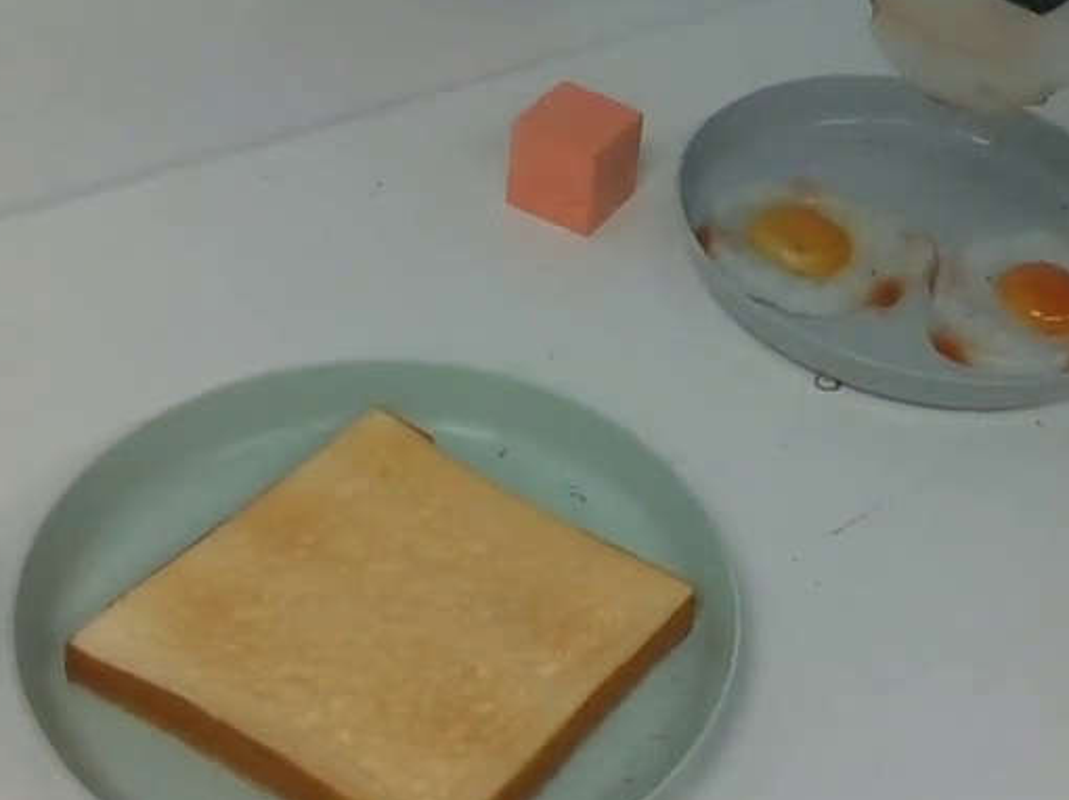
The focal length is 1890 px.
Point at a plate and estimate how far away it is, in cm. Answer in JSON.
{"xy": [208, 451], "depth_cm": 55.4}
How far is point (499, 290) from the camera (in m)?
0.65
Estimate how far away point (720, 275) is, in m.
0.65
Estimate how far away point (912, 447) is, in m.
0.62
